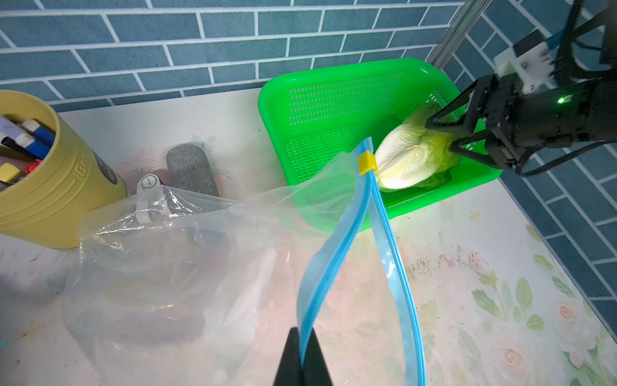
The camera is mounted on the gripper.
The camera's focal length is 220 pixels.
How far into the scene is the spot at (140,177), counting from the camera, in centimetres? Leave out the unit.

35.0

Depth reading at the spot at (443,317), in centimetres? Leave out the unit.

34.3

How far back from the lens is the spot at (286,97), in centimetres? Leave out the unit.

36.4

